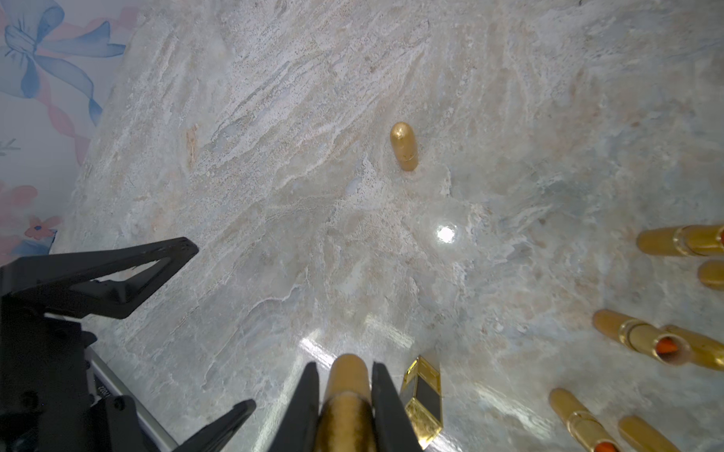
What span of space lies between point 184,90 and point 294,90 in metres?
0.170

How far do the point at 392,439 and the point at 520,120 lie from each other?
10.12 inches

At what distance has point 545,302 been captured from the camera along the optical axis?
0.223 metres

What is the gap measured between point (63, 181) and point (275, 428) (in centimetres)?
51.5

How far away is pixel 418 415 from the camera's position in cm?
17.1

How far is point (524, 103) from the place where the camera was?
0.787 ft

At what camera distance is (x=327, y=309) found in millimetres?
270

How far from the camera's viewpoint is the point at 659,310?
20.6 cm

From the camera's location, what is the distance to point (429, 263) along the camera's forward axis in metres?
0.248

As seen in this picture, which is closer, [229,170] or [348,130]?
[348,130]

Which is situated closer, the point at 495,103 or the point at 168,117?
the point at 495,103

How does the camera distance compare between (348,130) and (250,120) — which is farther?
(250,120)

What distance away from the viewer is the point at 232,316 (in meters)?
0.298

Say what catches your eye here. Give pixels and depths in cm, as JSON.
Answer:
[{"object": "gold bullet-shaped lipstick", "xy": [347, 403], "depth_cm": 7.1}]

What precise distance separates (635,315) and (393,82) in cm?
27.1

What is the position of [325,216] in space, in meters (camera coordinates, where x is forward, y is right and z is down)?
(0.279, -0.040, -0.009)

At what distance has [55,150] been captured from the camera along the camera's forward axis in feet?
1.321

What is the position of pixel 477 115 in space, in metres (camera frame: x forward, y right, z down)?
(0.249, 0.105, -0.094)
